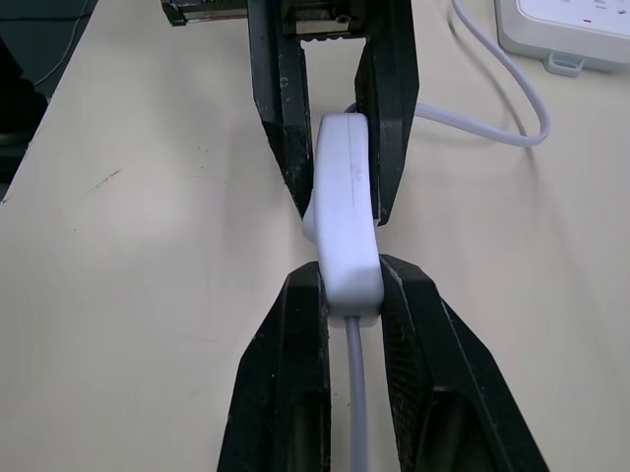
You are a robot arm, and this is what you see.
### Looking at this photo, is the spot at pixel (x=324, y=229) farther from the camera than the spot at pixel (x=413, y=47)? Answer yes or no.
No

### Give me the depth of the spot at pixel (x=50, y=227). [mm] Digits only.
179

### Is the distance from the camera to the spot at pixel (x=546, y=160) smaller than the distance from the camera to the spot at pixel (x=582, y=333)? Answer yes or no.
No

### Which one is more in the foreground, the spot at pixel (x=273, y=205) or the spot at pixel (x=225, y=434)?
spot at pixel (x=225, y=434)

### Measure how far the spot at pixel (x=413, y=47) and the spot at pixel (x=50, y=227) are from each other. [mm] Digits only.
172

